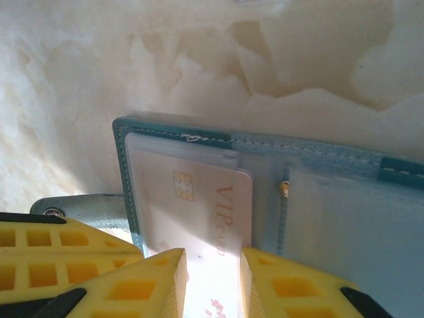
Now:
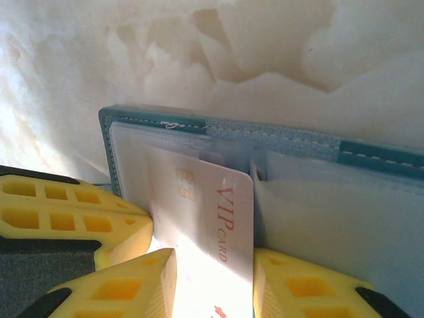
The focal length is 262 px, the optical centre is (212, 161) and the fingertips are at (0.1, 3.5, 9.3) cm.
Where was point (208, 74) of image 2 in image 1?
[244, 87]
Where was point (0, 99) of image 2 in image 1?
[3, 104]
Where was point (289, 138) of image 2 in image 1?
[324, 152]
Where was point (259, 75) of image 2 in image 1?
[302, 90]
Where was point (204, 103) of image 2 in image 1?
[236, 116]
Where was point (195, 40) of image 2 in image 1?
[232, 51]
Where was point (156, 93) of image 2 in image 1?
[182, 104]
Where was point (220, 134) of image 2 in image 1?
[247, 148]
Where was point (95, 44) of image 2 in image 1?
[117, 51]
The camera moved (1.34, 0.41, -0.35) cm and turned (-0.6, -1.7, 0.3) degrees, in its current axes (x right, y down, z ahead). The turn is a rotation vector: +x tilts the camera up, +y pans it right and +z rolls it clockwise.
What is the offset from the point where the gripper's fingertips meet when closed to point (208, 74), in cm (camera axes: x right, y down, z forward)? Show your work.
Match in image 1: (244, 87)
Lens distortion: small
Corrected for the turn = (244, 87) rotated by (0.6, 1.7, -0.3) degrees = (252, 84)
Disparity in x = 252 - 208 = 44 px
Pixels from centre = 252 - 212 = 40 px
Depth = (focal length * move right - pixels from centre * move ahead) / disparity = (262 * 1.34 - 40 * (-0.35)) / 44 = (351.08 - (-14)) / 44 = 365.08 / 44 = 8.3 cm
Right of the camera = (x - centre x) * depth / focal length = (208 - 212) * 8.3 / 262 = -0.1 cm
Down from the camera = (y - centre y) * depth / focal length = (74 - 161) * 8.3 / 262 = -2.8 cm
From the fingertips = (right, down, depth) - fingertips = (-0.1, -2.8, 8.3) - (0.1, 3.5, 9.3) = (-0.2, -6.3, -1.0) cm
Between the fingers? no
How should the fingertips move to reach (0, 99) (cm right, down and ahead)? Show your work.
Match in image 1: (3, 104)
Lens distortion: small
Corrected for the turn = (3, 104) rotated by (0.6, 1.7, -0.3) degrees = (15, 104)
Disparity in x = 15 - 0 = 15 px
Pixels from centre = 15 - 212 = -197 px
Depth = (focal length * move right - pixels from centre * move ahead) / disparity = (262 * 1.34 - (-197) * (-0.35)) / 15 = (351.08 - 68.95) / 15 = 282.13 / 15 = 18.8 cm
Right of the camera ≈ -15.4 cm
Down from the camera ≈ -4.6 cm
From the fingertips = (right, down, depth) - fingertips = (-15.4, -4.6, 18.8) - (0.1, 3.5, 9.3) = (-15.5, -8.1, 9.5) cm
Between the fingers? no
